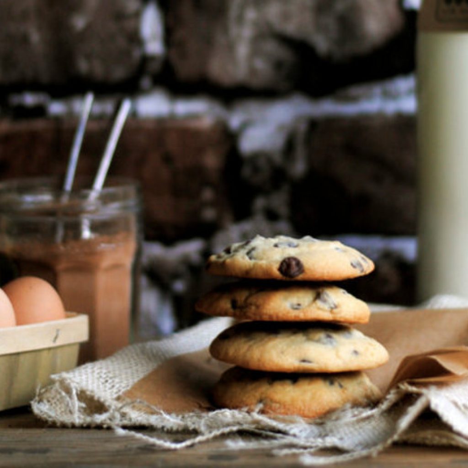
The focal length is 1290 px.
Question: What is the direct line distance between the brown egg near (34, 300) and the chocolate chip cookie near (298, 348)? Roughly is fine.
Answer: 17 centimeters

Question: What is the direct line distance between the metal straw near (77, 142) and the spot at (268, 103)? Roughly is fine.
Answer: 20 centimeters

Question: What is the direct line distance between the spot at (346, 17) and the stack of chocolate chip cookie near (291, 327)? Roughly is fine.
Answer: 42 centimeters

Question: What is the direct line distance between the spot at (163, 238) and the spot at (443, 206)? Roughly is fine.
Answer: 26 centimeters

Question: What distance is the chocolate chip cookie near (298, 348) from the camera at? Roughly is fine.
Answer: 68 centimeters

Question: So how far away from us is the metal straw near (77, 142) in this picture? Roughly is fine.
Answer: 92 centimeters

